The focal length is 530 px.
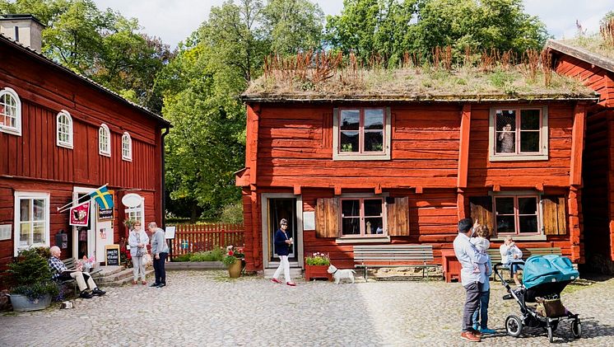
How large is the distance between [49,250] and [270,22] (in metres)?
24.2

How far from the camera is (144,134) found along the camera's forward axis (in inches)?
810

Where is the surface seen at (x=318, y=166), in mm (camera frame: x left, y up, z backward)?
(-333, 197, -15781)

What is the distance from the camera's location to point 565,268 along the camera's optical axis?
27.9ft

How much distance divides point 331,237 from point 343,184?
1634 millimetres

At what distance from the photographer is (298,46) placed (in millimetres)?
32688

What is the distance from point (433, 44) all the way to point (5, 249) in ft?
93.1

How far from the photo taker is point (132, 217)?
60.1 feet

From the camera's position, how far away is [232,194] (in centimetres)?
3175

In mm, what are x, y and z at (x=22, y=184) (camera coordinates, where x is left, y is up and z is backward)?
(6639, -250, -12305)

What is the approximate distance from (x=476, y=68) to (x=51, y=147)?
1308 centimetres

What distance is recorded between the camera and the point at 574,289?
1376cm

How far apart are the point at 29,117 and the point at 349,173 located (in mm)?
8645

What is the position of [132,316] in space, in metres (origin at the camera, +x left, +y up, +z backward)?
(3.47, -2.85, -10.50)

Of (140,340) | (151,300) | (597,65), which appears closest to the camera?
(140,340)

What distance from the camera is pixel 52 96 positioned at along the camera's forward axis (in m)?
13.8

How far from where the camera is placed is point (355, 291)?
43.7 feet

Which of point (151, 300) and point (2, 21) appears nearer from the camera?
point (151, 300)

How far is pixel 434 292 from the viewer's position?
42.8 feet

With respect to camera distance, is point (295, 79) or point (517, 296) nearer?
point (517, 296)

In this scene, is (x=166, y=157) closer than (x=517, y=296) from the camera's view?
No

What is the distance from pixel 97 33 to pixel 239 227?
1786cm

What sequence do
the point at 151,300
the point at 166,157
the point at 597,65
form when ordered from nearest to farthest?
the point at 151,300 → the point at 597,65 → the point at 166,157
